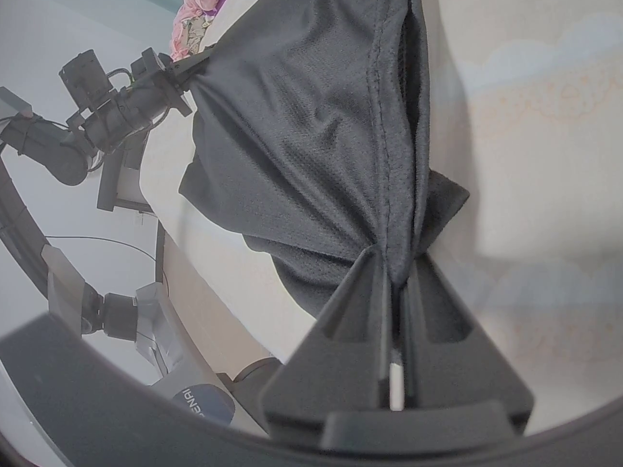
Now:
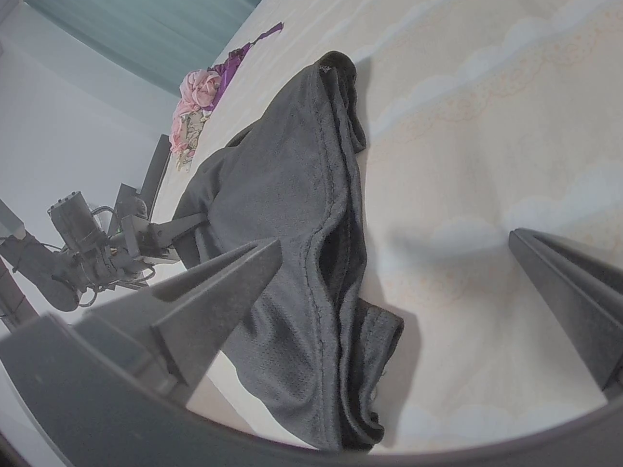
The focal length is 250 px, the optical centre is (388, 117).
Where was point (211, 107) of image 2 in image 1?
[214, 11]
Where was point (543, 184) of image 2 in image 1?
[610, 13]
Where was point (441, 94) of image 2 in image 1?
out of view
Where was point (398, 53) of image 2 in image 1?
out of view
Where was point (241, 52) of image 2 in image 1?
out of view
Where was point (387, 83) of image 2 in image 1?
out of view
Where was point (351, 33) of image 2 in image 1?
out of view
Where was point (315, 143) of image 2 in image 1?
out of view
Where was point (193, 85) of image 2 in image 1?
out of view
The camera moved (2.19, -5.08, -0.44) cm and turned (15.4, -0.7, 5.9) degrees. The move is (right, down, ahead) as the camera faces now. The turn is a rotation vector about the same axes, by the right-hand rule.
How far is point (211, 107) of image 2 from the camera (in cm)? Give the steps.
Same point in image 1: (214, 11)
Lens distortion: too large to triangulate
Depth ≈ 66.6 cm
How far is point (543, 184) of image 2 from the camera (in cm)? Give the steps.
Same point in image 1: (610, 13)
Lens distortion: too large to triangulate
Depth ≈ 8.0 cm
